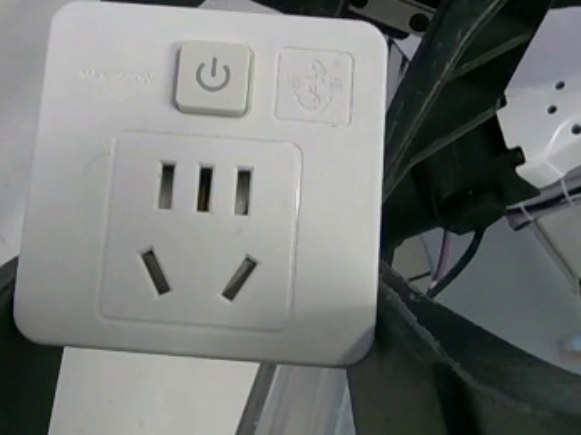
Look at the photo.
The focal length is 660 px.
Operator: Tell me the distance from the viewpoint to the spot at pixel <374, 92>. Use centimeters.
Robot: Around 11.1 cm.
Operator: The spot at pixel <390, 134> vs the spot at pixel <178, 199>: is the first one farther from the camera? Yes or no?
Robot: Yes.
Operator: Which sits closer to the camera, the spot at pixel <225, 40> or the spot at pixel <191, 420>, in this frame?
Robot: The spot at pixel <225, 40>.
